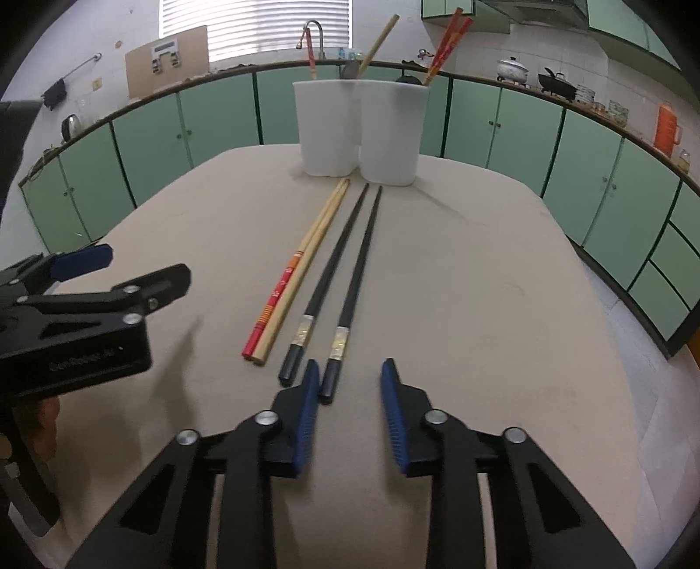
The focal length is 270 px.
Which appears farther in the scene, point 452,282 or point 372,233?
point 372,233

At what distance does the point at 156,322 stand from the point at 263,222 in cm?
12.9

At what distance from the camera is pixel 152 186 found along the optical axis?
3.894 feet

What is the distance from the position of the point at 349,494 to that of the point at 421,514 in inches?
1.23

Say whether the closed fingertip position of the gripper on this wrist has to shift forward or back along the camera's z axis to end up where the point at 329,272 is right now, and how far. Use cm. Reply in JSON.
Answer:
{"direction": "forward", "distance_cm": 4.6}

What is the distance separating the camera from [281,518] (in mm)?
79

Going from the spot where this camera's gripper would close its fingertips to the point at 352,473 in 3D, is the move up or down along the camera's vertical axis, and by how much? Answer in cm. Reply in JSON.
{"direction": "down", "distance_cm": 3.6}

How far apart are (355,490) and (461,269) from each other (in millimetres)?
158

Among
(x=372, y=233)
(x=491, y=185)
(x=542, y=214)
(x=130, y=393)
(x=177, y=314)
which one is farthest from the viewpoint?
(x=491, y=185)

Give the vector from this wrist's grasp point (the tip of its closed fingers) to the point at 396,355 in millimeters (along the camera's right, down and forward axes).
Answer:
(23, -7, 6)

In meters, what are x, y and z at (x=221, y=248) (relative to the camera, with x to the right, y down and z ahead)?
(-0.107, -0.041, 0.202)

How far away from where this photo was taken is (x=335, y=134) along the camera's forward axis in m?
0.263

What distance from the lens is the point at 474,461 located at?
5.7cm

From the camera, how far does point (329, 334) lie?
0.145 metres

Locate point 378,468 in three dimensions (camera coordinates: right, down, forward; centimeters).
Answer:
(1.2, 7.1, 9.6)

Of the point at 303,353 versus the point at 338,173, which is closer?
the point at 303,353

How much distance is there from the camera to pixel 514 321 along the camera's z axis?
149 millimetres

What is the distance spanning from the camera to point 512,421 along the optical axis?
0.105m

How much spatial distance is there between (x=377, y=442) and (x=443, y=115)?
7.233ft

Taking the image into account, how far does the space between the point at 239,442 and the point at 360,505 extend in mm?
58

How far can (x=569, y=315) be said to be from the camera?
0.497ft

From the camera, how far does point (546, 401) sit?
0.110 metres

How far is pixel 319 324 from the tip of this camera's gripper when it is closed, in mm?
35

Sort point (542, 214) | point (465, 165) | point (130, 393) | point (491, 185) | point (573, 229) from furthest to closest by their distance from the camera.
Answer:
point (573, 229) > point (465, 165) > point (491, 185) > point (542, 214) > point (130, 393)

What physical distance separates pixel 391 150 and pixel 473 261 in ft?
0.511

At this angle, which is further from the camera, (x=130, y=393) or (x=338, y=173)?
(x=338, y=173)

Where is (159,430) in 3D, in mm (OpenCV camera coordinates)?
(-97, 67, 98)
